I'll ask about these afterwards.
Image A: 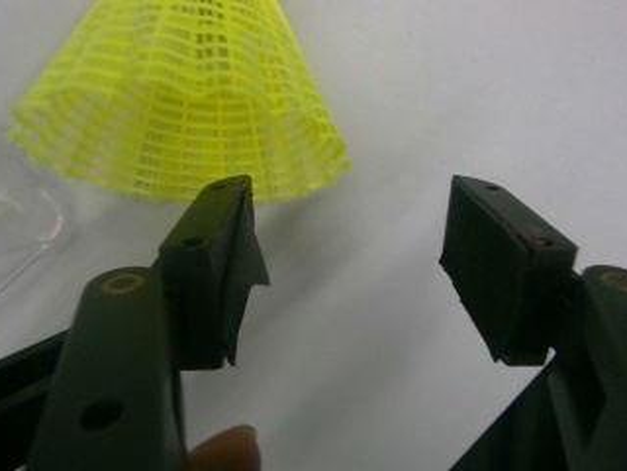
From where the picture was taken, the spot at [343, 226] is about 0.132 m away.
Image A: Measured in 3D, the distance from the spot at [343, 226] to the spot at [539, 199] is 0.072 m.
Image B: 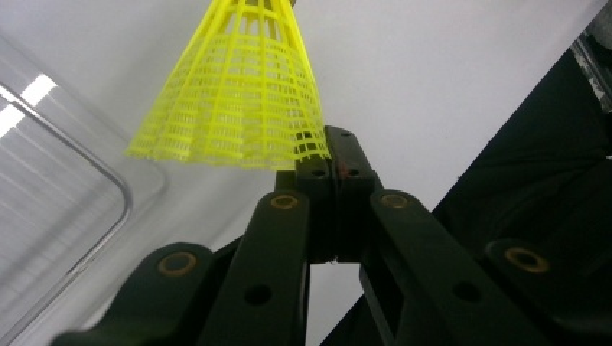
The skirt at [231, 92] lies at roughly 0.091 m from the camera.
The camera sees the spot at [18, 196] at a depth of 0.156 m.
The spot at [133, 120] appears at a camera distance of 0.168 m.
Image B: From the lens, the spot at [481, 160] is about 0.291 m away.
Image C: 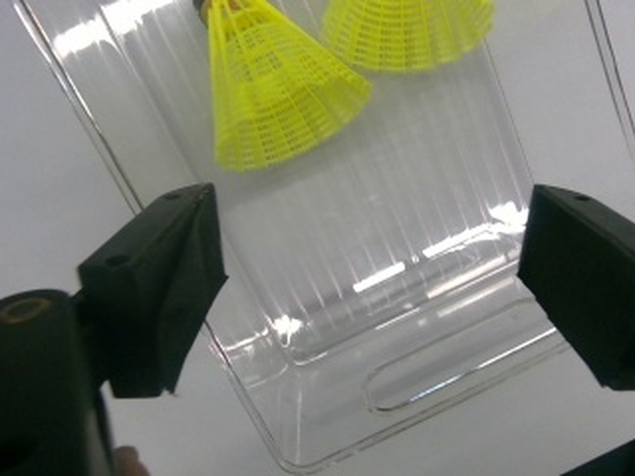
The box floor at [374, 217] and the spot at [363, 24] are 0.086 m apart.
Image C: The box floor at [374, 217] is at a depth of 0.212 m.
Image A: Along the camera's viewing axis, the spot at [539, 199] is 0.145 m out.
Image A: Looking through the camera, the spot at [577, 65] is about 0.143 m away.
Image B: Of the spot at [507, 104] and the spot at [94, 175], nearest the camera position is the spot at [94, 175].
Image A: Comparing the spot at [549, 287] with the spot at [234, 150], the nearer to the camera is the spot at [549, 287].
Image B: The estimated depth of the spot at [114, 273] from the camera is 0.171 m.
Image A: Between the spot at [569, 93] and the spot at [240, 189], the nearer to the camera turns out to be the spot at [240, 189].
